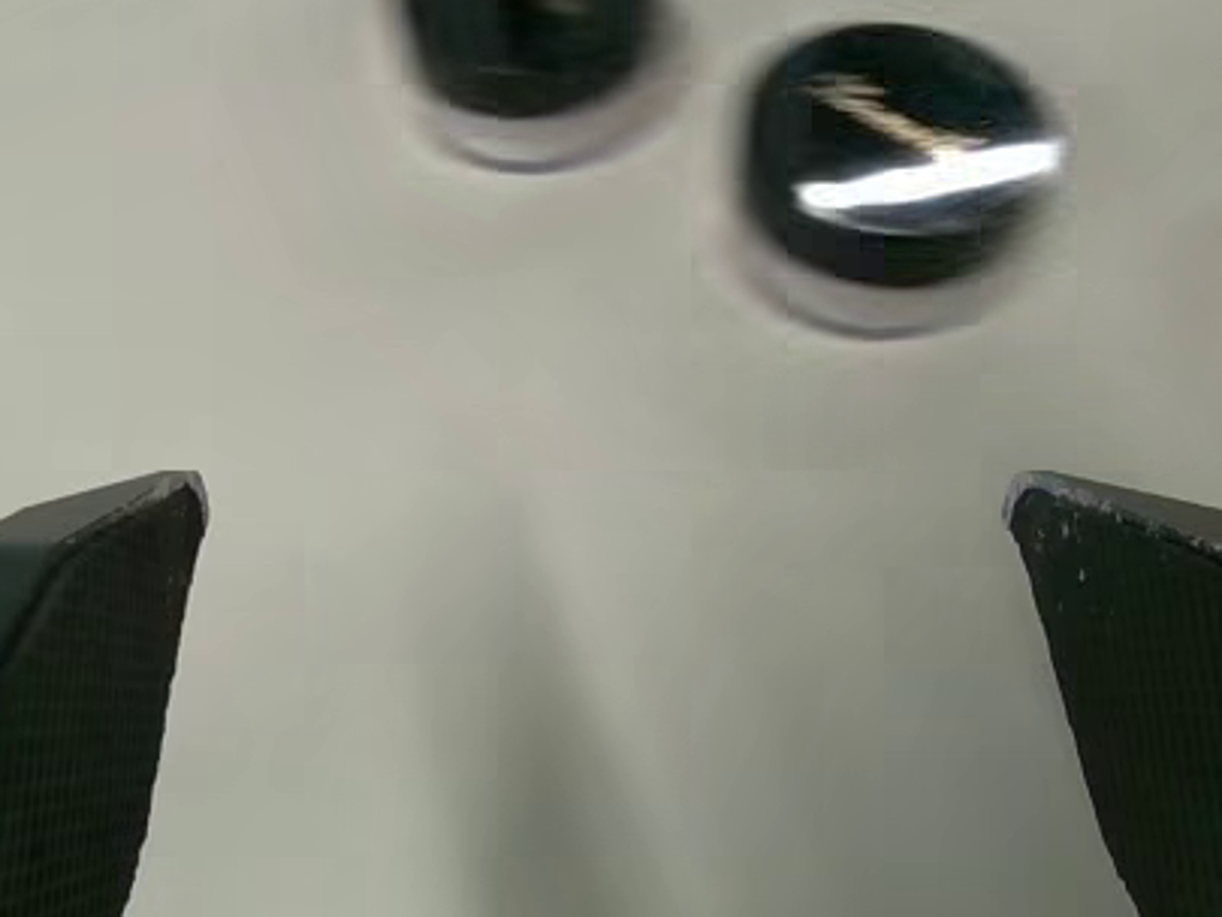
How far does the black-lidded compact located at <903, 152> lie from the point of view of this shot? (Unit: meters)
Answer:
0.188
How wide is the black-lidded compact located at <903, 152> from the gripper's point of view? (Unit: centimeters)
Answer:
4.8
